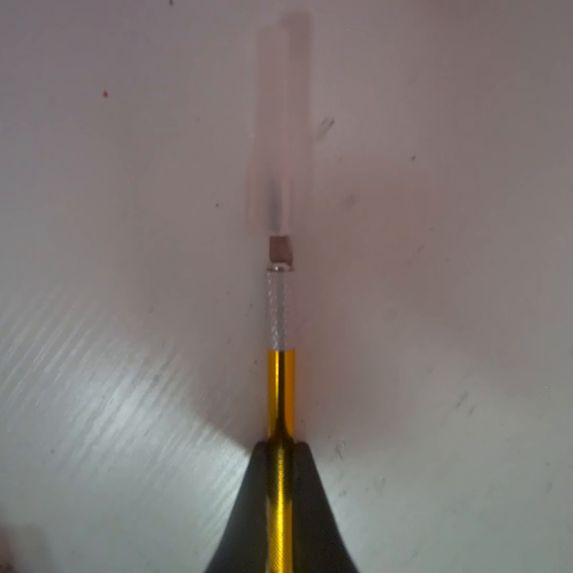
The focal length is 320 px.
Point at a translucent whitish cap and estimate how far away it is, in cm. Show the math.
Pixel: (281, 158)
Opposite edges: (255, 123), (310, 124)
Apparent span = sqrt((310 - 255)^2 + (124 - 123)^2) = 55 px
True span: about 1.3 cm
Distance = focal length * true span / apparent span = 320 * 1.3 / 55 = 7.6 cm
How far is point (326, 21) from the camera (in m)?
0.075
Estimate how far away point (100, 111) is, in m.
0.075
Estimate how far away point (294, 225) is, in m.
0.083
